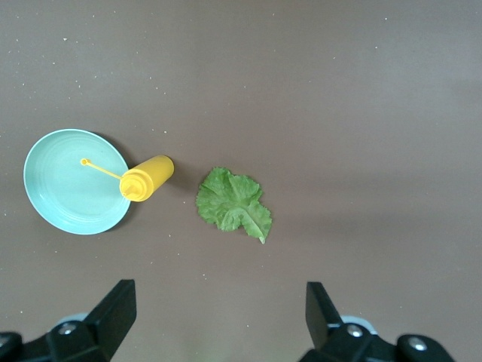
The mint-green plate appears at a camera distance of 55.6 centimetres.
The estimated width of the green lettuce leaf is 14.3 centimetres.
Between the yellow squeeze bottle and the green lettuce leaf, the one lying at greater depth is the green lettuce leaf.
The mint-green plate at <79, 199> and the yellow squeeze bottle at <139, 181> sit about 23.8 centimetres from each other.
